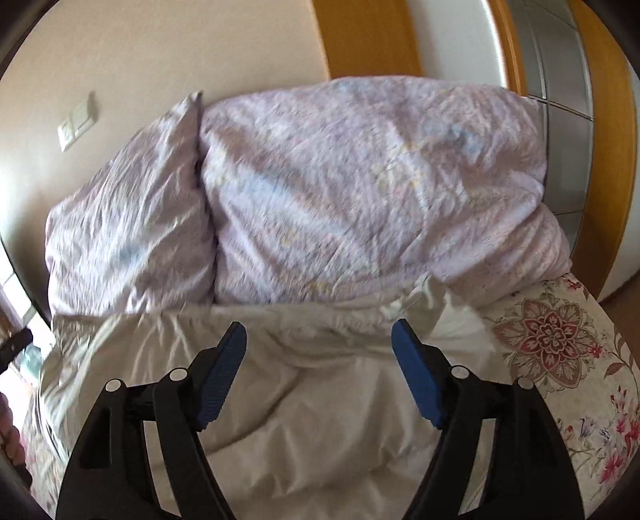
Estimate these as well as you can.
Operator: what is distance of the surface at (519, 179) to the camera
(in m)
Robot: Depth: 0.255m.
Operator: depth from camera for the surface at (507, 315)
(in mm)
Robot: About 262mm from the camera.
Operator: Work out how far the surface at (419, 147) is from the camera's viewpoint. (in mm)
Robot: It's about 242mm away.
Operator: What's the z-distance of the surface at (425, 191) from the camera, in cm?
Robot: 24.2cm.
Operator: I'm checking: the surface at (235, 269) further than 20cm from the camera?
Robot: yes
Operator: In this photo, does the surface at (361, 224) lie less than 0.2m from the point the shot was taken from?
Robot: no
